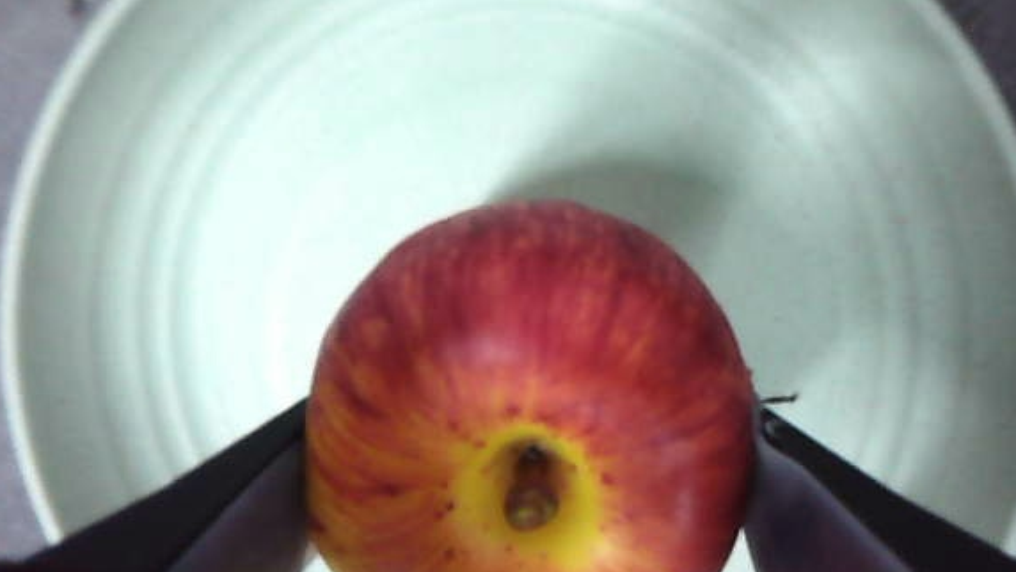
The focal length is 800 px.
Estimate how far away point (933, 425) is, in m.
0.154
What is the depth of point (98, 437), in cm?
16.7
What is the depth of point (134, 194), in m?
0.164
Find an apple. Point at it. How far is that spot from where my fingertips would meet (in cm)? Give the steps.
Where the fingertips would meet: pixel (532, 418), depth ≈ 13.4 cm
Apple: pixel (528, 429), depth ≈ 10.5 cm
Ahead = object depth − fingertip depth = 10.5 − 13.4 = -2.9 cm
Right of the fingertips ≈ 0.0 cm
Down from the fingertips ≈ -0.4 cm
Straight-line distance = √(ahead² + right² + down²) = √((-2.9)² + 0.0² + (-0.4)²) = 2.9 cm
